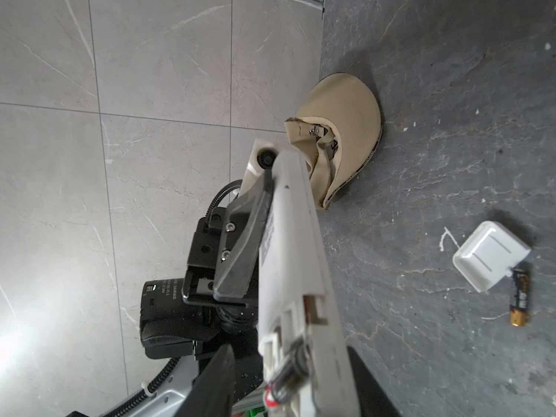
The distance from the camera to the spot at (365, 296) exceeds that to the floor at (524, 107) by 194 mm.
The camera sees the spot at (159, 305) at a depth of 227 mm.
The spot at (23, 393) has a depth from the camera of 569 mm.
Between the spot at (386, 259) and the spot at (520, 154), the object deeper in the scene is the spot at (386, 259).
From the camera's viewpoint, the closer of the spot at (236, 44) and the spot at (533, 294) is the spot at (533, 294).
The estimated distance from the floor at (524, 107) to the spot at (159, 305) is 349 mm.
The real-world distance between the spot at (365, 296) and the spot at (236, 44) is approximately 545 mm.
